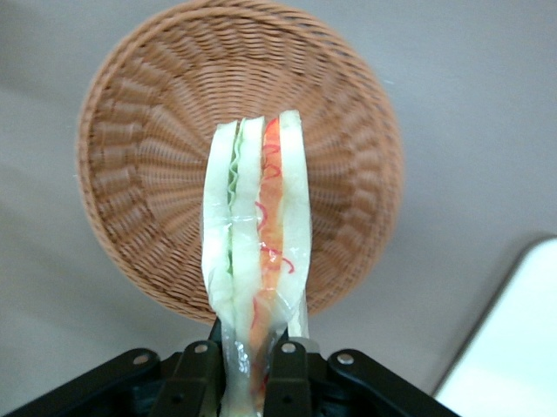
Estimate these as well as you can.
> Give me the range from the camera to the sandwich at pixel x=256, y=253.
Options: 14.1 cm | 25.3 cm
14.1 cm
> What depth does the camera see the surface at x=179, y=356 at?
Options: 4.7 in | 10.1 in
4.7 in
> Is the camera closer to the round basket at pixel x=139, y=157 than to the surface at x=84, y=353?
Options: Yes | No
Yes
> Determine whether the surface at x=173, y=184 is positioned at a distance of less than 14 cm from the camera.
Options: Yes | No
No
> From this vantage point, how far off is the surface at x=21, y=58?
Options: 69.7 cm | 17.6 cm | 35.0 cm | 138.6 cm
35.0 cm
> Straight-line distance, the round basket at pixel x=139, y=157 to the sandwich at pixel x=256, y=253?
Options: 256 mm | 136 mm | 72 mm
256 mm
